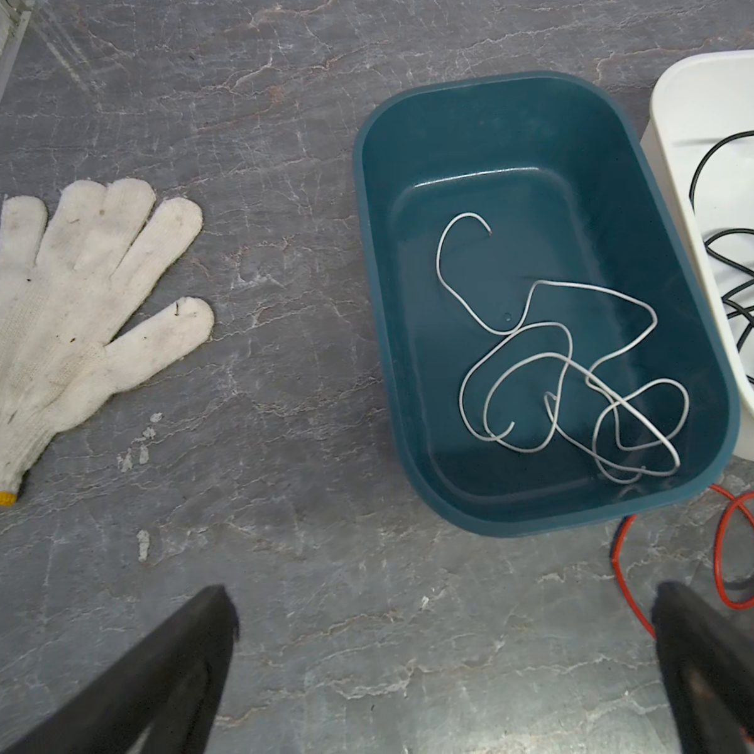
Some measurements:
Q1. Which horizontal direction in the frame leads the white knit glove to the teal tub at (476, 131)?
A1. right

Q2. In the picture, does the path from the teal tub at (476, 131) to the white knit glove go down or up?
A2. down

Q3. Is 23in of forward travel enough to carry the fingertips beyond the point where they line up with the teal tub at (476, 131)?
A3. yes

